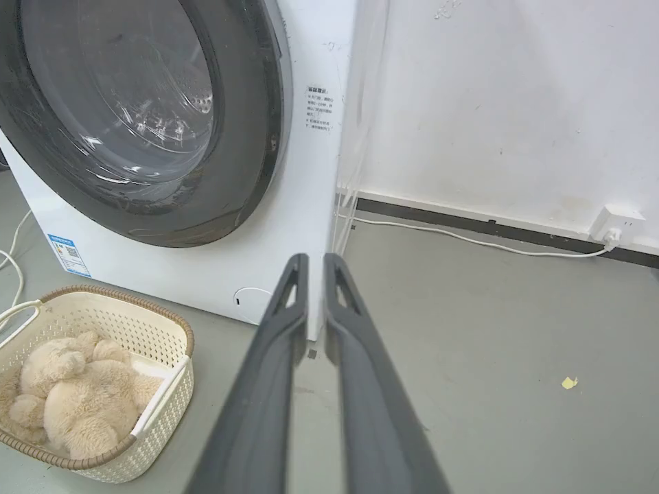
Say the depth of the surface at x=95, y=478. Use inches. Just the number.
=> 16.4
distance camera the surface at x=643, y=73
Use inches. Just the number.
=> 27.9
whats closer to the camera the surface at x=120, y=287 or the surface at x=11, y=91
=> surface at x=11, y=91
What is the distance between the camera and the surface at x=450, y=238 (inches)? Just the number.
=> 39.1
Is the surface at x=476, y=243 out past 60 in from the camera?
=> No.
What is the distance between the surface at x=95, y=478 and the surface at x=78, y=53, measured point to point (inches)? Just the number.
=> 23.0
